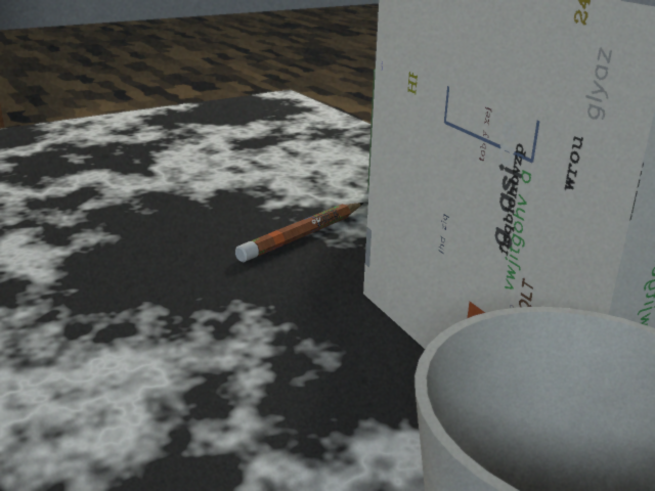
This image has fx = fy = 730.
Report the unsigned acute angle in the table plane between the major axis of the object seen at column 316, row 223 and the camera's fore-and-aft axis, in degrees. ~42 deg
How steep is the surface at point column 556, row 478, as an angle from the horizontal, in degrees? ~81 deg
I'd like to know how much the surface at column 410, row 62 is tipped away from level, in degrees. ~90 deg
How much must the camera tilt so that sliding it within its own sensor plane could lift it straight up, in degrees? ~26 deg
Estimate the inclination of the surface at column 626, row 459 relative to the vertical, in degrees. ~9 deg
